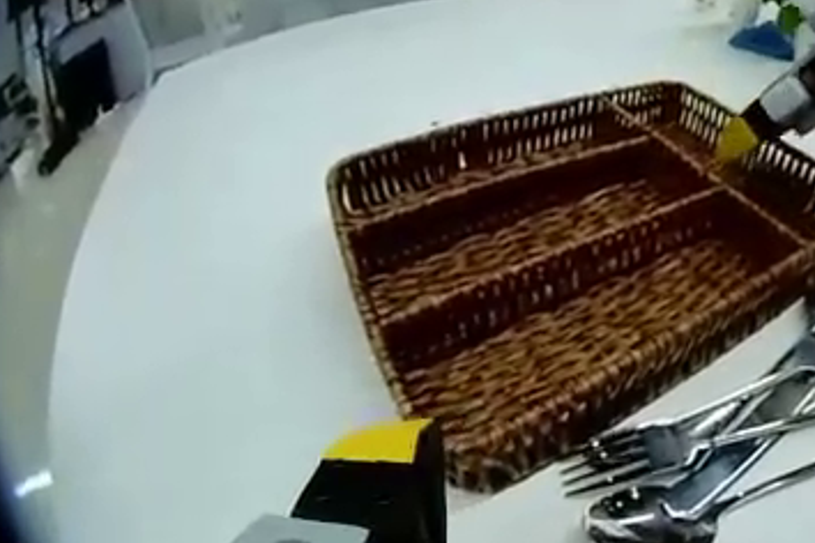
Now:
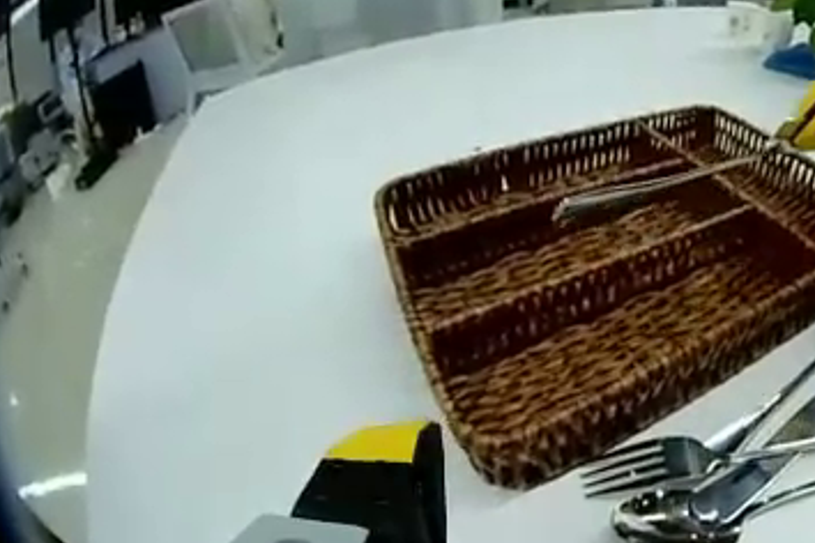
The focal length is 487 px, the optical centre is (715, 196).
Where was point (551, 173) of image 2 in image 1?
[511, 150]
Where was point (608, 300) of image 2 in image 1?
[572, 286]
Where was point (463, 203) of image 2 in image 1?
[420, 182]
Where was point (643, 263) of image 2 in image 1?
[608, 247]
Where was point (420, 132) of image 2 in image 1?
[376, 107]
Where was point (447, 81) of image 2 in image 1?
[405, 54]
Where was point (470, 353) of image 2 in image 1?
[427, 345]
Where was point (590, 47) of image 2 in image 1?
[552, 20]
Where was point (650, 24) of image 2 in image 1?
out of view
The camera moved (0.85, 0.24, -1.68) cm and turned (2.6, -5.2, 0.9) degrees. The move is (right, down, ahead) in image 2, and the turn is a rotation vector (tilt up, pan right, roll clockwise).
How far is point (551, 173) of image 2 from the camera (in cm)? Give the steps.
In image 1: (511, 150)
Lens distortion: too large to triangulate
Estimated depth ≈ 42.1 cm
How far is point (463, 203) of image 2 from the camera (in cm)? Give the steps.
In image 1: (420, 182)
Lens distortion: too large to triangulate
Estimated depth ≈ 36.9 cm
